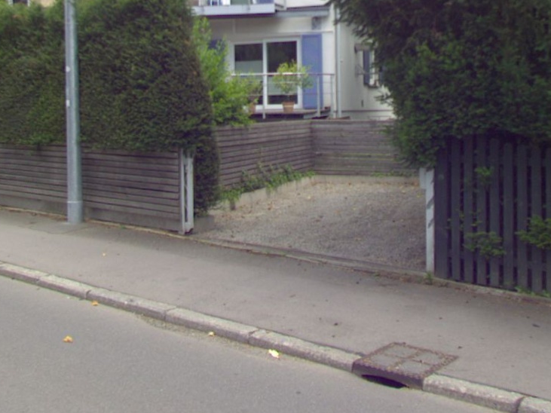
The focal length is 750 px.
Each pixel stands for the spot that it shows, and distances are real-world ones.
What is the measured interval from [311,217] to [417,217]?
1.43m

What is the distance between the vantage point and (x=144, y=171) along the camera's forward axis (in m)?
9.40

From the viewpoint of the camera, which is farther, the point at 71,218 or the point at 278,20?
the point at 278,20

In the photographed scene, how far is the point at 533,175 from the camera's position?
6614mm

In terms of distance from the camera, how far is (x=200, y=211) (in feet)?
30.0

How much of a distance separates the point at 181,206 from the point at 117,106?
5.03 feet

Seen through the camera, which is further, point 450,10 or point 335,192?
point 335,192

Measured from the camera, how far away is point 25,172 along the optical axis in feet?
36.9

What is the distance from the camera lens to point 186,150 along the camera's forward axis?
8.93 metres

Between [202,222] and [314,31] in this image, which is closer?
[202,222]

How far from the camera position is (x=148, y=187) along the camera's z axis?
31.1ft

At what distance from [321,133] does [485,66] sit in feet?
27.8

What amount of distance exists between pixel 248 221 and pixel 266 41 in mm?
12966

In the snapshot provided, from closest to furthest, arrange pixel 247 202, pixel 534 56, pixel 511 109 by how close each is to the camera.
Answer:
pixel 534 56, pixel 511 109, pixel 247 202

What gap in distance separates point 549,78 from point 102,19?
589cm

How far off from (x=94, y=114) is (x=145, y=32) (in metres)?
1.37

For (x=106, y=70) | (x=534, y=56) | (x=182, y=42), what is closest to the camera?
(x=534, y=56)

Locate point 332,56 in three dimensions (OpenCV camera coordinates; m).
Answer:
(1.61, -4.16, 21.20)

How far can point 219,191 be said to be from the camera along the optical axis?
9.37 m

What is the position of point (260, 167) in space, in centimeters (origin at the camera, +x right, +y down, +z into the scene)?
(-25, -62, 1227)

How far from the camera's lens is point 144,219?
31.3 feet

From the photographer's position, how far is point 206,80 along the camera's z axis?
30.0ft

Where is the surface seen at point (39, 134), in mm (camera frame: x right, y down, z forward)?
(-3374, -992, 10605)
